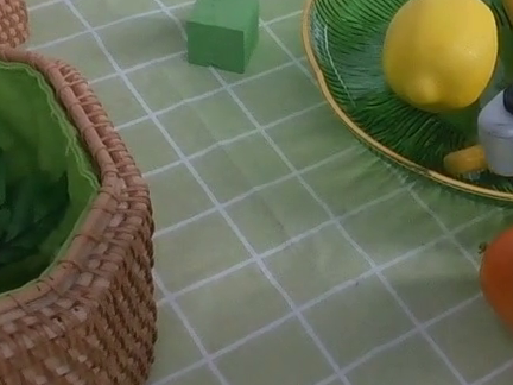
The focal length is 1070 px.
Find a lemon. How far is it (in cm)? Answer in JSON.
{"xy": [442, 30], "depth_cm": 59.3}
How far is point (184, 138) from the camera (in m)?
0.612
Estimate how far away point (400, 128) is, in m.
0.619
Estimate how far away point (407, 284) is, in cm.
55.8
